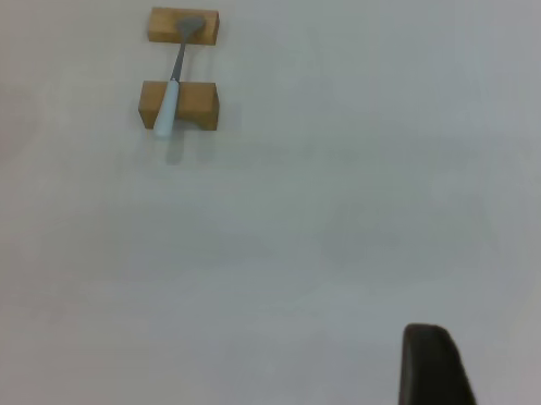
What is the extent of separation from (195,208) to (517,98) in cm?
28.9

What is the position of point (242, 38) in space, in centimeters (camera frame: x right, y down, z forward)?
(-2.6, -14.9, 59.9)

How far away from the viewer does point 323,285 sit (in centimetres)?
49.0

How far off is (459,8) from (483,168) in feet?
0.56

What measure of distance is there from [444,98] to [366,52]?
8.2cm

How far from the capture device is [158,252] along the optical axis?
506 mm

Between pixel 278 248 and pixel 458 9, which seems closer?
pixel 278 248

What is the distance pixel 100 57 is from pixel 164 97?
10.0 cm

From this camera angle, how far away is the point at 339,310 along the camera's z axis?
0.48 meters

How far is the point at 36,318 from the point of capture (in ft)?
1.59

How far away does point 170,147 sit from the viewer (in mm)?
548

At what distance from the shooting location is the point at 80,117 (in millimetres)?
563

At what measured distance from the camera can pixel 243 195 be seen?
1.726ft

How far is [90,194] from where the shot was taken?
52.9cm

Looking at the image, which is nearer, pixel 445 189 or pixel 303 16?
pixel 445 189

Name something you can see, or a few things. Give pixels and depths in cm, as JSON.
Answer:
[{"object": "spoon", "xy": [171, 101], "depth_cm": 53.0}]

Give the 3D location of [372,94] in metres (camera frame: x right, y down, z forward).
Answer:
(0.088, -0.094, 0.568)
